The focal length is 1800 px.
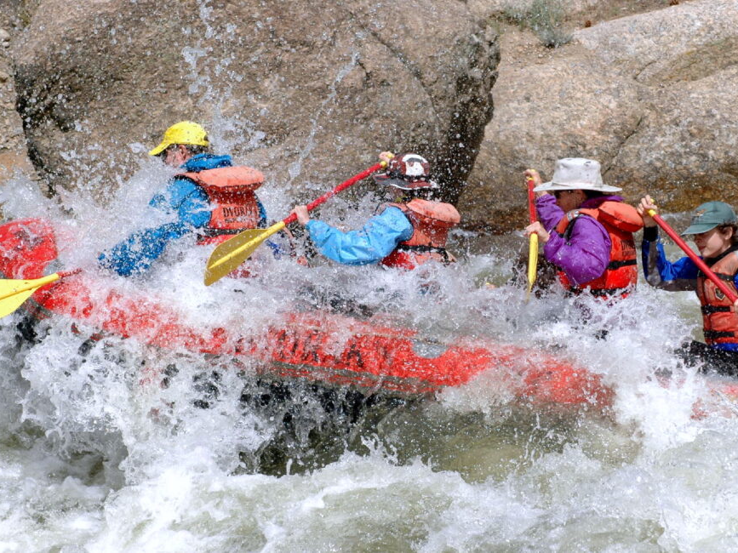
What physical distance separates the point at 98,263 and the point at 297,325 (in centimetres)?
138

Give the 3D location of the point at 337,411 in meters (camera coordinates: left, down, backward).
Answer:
(0.17, 0.73, -9.77)

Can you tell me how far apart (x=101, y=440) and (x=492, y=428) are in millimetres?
2220

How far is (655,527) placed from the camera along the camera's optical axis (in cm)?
774

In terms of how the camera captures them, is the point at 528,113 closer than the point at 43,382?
No

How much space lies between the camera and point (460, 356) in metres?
9.58

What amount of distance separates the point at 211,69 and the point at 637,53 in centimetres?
542

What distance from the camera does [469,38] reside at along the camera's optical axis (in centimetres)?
1567

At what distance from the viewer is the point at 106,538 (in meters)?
8.43

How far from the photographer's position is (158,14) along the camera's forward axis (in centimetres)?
1458

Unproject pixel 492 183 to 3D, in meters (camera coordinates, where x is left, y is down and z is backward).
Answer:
(-1.14, -0.86, -16.66)

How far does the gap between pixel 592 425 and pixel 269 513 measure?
1.76 m

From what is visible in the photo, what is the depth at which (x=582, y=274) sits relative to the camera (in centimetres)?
961

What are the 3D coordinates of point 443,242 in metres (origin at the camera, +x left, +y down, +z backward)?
(-0.45, -0.21, -10.86)

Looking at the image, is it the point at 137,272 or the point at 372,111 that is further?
the point at 372,111

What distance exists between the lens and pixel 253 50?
48.4ft

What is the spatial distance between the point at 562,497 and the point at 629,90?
31.9ft

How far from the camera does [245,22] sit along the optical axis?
1472 cm

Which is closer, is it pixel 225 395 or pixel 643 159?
pixel 225 395

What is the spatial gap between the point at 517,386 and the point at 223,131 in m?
5.88

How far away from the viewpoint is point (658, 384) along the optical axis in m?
9.15
